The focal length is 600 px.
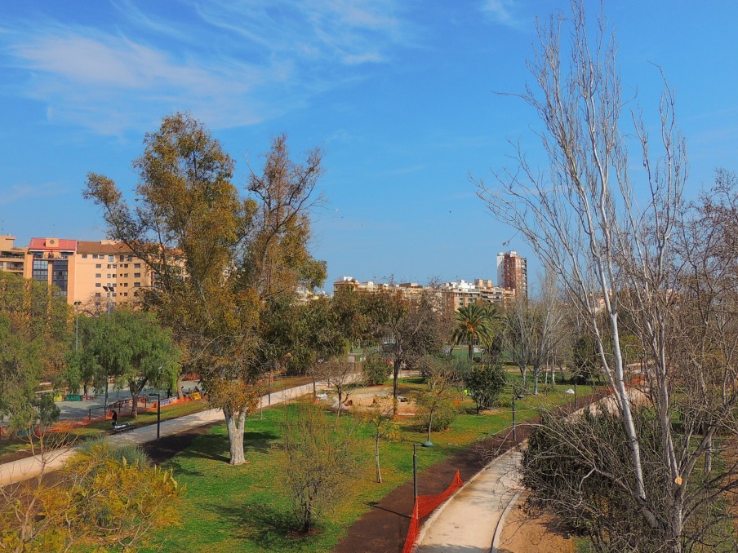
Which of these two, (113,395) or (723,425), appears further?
(113,395)

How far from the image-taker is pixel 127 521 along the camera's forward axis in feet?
42.1

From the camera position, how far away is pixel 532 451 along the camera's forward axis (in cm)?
1298

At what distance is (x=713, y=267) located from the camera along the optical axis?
25.3ft

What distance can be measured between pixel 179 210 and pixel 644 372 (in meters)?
17.1

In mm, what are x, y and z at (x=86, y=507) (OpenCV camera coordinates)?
(-4392, 3603, 9260)

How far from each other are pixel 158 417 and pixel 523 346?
25929 mm

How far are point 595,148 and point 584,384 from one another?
1722 inches

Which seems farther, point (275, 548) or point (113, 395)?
point (113, 395)

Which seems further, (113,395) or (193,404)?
(113,395)

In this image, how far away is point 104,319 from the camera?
3344 cm

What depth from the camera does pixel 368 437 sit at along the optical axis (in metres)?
25.7

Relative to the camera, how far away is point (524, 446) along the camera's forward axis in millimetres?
18131

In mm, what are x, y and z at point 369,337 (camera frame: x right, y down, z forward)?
(13, 3825, 37623)

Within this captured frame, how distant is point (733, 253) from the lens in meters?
7.48

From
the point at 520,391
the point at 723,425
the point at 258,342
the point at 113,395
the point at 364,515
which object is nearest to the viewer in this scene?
the point at 723,425

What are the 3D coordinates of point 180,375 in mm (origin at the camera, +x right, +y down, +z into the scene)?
(-12101, 6350, 38154)

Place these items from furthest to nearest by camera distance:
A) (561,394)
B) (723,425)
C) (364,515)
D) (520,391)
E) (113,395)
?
(113,395)
(520,391)
(364,515)
(561,394)
(723,425)

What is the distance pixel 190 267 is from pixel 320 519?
9.78 m

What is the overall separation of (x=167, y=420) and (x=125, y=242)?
520 inches

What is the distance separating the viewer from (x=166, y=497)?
1026cm

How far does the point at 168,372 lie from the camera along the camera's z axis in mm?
31316

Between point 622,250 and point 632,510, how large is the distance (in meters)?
2.96
